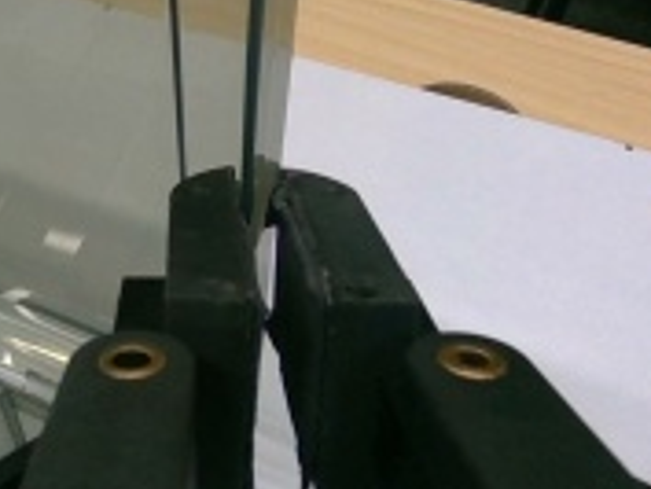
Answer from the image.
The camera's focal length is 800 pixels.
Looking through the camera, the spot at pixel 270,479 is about 20.2 cm away.
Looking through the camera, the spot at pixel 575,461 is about 6.5 cm away.
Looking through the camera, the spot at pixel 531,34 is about 36.9 cm away.
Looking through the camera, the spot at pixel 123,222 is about 15.7 cm away.
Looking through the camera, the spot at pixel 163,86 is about 10.5 cm away.
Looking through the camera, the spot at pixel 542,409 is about 7.0 cm away.
